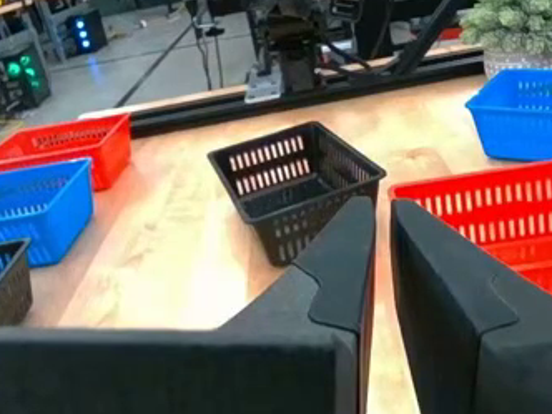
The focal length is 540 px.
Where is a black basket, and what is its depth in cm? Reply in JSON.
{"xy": [293, 172], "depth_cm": 53.5}
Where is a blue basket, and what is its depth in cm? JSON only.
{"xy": [551, 113], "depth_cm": 45.1}
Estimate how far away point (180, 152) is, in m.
0.681
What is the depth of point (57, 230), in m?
0.465
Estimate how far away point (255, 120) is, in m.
0.739
